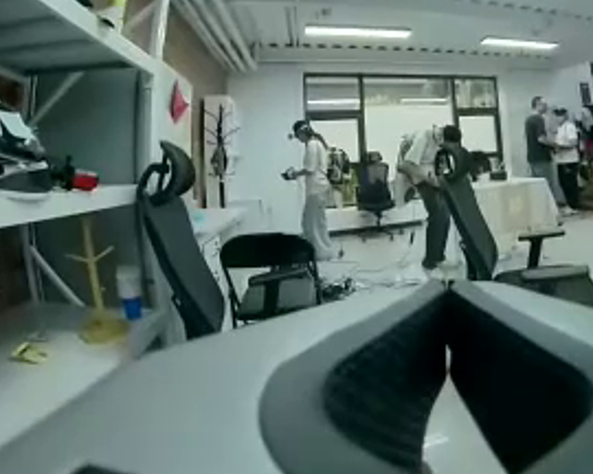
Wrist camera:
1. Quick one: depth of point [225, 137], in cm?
354.7 centimeters
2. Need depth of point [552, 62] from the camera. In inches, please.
138.5 inches
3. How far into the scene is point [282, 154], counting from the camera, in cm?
491.1 centimeters
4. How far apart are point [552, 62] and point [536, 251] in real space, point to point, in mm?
4341 millimeters
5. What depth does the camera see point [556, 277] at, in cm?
89.1 centimeters
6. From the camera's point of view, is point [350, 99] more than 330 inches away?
no
